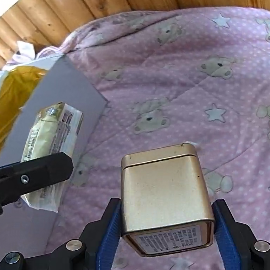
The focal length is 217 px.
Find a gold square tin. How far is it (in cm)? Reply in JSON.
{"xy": [165, 192], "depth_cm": 10.9}
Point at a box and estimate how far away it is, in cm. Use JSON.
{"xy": [70, 97], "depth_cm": 27.6}
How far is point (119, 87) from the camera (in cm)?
34.9
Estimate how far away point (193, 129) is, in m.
0.270
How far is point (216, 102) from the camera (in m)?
0.275
